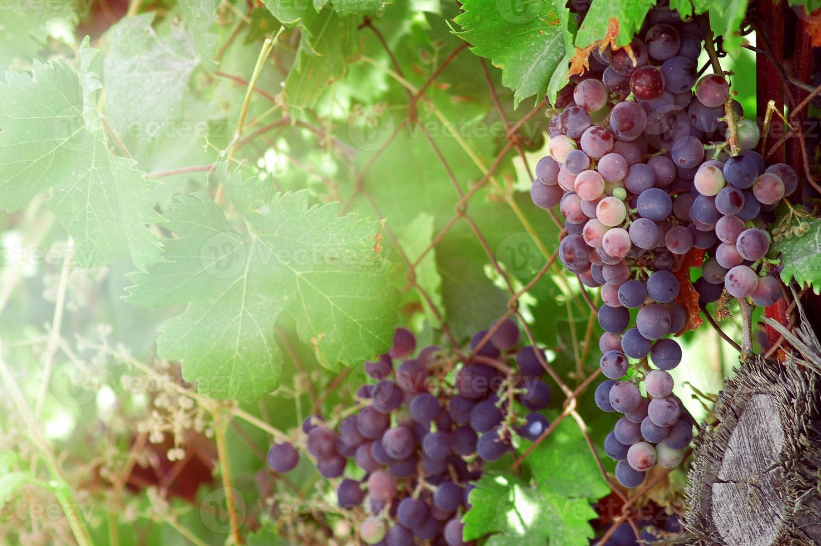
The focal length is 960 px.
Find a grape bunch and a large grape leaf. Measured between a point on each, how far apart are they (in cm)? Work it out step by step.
Grape bunch: at (426, 433), depth: about 50.4 cm
Large grape leaf: at (265, 289), depth: about 47.6 cm
Gap in the image plane: about 11.0 cm
Depth gap = 50.4 - 47.6 = 2.8 cm
Total distance = sqrt(gap in the image plane^2 + depth gap^2) = sqrt(11.0^2 + 2.8^2) = 11.4 cm
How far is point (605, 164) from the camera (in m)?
0.39
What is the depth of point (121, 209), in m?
0.45
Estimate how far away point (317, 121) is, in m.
0.59
